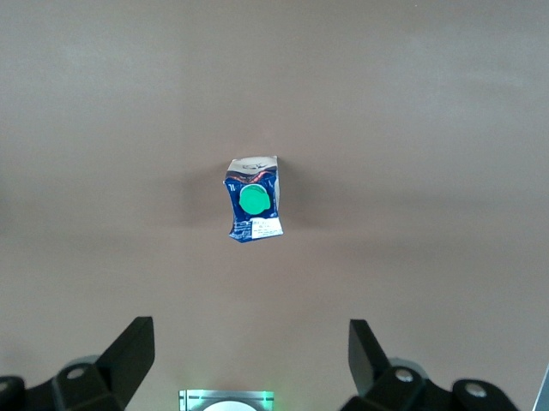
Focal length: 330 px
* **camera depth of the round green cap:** 382 millimetres
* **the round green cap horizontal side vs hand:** left
